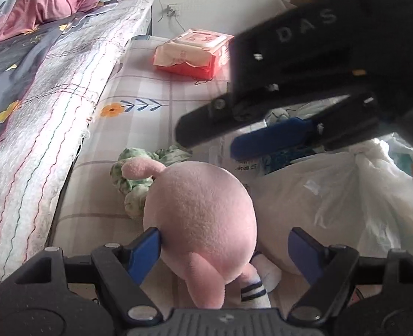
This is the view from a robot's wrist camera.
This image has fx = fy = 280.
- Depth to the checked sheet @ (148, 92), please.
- The checked sheet @ (148, 92) sits 42.5 cm from the camera.
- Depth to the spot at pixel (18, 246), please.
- The spot at pixel (18, 246) sits 15.0 cm from the camera.
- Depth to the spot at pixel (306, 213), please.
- The spot at pixel (306, 213) sits 19.6 cm from the camera.
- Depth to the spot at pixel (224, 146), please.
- The spot at pixel (224, 146) sits 33.3 cm from the camera.
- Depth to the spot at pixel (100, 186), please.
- The spot at pixel (100, 186) sits 27.1 cm from the camera.
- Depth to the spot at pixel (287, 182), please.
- The spot at pixel (287, 182) sits 21.5 cm from the camera.
